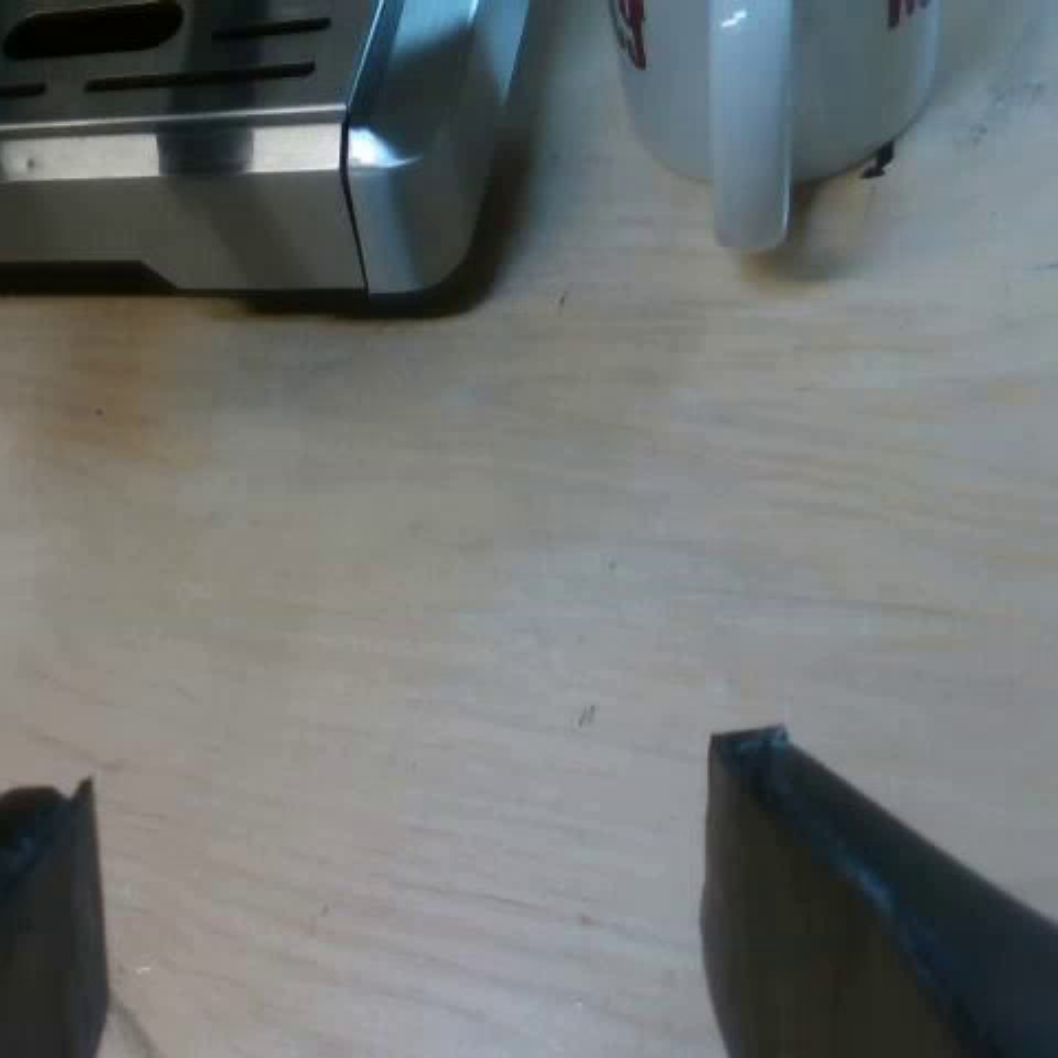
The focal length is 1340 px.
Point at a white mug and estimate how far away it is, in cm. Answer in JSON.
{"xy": [761, 98], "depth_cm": 28.3}
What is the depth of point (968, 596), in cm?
28.4
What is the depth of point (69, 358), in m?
0.395
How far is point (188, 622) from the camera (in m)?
0.337
